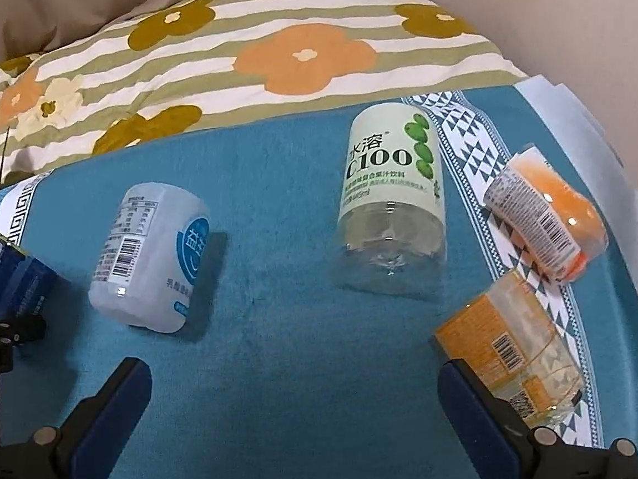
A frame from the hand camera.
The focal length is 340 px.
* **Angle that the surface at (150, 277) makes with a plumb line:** 49 degrees
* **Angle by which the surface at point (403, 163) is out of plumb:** 89 degrees
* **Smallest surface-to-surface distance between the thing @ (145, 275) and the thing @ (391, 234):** 7 cm
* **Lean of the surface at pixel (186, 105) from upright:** 87 degrees
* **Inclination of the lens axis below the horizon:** 61 degrees
